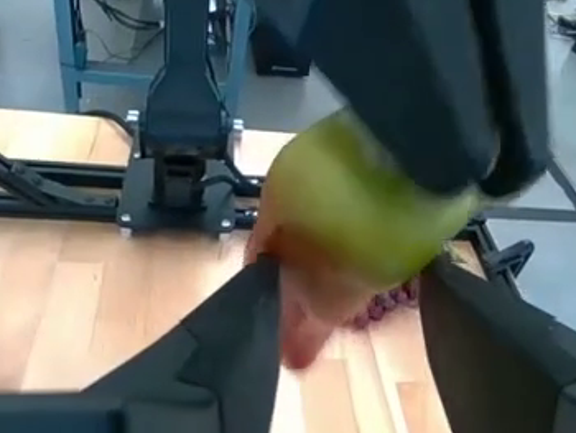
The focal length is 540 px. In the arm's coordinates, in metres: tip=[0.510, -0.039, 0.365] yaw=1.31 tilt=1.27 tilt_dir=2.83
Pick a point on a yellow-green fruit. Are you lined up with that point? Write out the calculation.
Yellow-green fruit: at (349, 200)
Going straight down, the gripper lands at: (358, 279)
Gap right in the picture ≈ -0.008 m
Gap up in the picture ≈ -0.007 m, ignoring height (the point only appears above the landing spot because of the viewpoint)
Picture right, in the arm's axes = (cos(yaw), sin(yaw)) = (cos(1.31), sin(1.31)) = (0.258, 0.966)
Picture up, in the arm's axes = (-sin(yaw), cos(yaw)) = (-0.966, 0.258)
Move = gap right · picture right + gap up · picture up = -0.008 · (0.258, 0.966) + (-0.007) · (-0.966, 0.258) = (0.005, -0.010) m
Goal = tip + move = (0.510, -0.039) + (0.005, -0.010) = (0.515, -0.049) m
Distance to move = √(0.005² + (-0.010)²) = 0.011 m
Lined up (within 0.02 m)? 0.011 < 0.02, so yes
